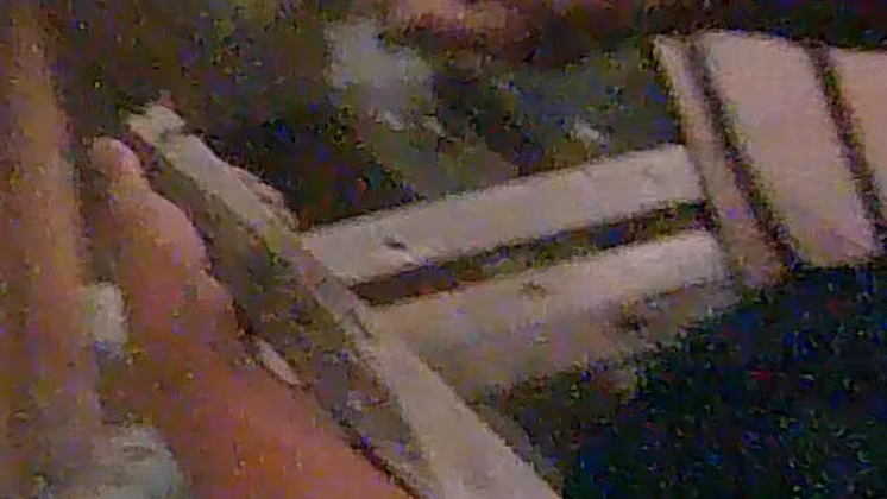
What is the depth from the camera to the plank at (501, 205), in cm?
63.3
